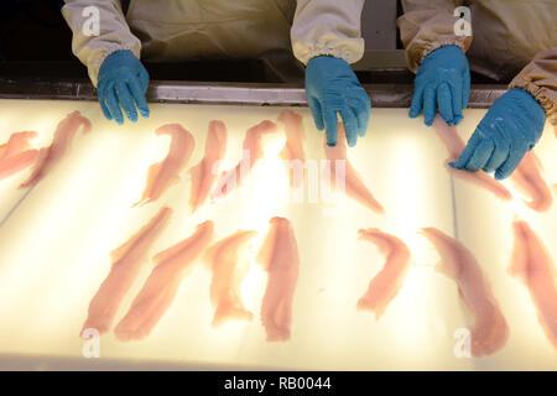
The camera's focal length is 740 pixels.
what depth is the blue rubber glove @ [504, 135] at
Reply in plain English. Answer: From the viewpoint of this photo, the blue rubber glove @ [504, 135] is 122.8 cm away.
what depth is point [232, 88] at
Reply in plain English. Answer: From the viewpoint of this photo, point [232, 88] is 139.7 cm away.
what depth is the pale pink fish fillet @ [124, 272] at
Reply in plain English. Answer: From the viewpoint of this photo, the pale pink fish fillet @ [124, 272] is 111.9 cm away.
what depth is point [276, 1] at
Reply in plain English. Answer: From the viewpoint of this photo, point [276, 1] is 159.9 cm away.
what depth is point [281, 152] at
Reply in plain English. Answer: From the viewpoint of this photo, point [281, 152] is 128.8 cm away.
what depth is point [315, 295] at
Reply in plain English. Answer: From the viewpoint of this photo, point [315, 295] is 108.4 cm away.
